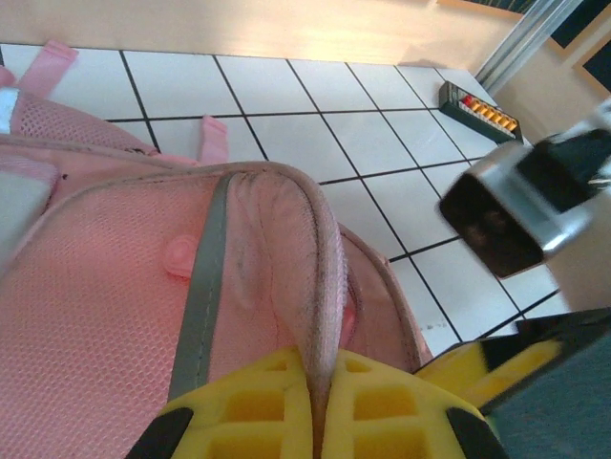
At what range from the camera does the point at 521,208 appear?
0.430ft

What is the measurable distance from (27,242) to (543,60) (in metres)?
0.787

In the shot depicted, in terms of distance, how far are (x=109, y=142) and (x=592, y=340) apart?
300 millimetres

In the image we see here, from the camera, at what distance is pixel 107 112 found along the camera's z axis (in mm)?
335

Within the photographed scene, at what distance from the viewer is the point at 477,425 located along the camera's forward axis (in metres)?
0.060

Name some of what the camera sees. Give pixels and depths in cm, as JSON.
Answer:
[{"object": "pink backpack", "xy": [115, 316], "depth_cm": 20.0}]

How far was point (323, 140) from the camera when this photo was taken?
1.404 ft

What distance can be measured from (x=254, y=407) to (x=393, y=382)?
27 mm

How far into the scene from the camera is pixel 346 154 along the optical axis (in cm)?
43.0

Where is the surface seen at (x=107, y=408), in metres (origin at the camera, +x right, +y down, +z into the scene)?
(-0.094, 0.085, 0.180)

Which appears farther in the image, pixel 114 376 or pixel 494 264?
pixel 114 376

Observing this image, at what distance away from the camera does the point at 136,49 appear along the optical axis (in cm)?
38.8

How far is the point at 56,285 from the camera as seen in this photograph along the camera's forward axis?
207 millimetres

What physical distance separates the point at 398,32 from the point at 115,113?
0.405 metres

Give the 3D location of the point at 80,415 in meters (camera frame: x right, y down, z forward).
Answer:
(-0.106, 0.087, 0.178)

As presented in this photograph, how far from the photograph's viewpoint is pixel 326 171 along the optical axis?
15.84 inches

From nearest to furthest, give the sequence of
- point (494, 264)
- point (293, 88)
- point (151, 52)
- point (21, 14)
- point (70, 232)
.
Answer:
1. point (494, 264)
2. point (70, 232)
3. point (21, 14)
4. point (151, 52)
5. point (293, 88)

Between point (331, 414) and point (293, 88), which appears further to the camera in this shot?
point (293, 88)
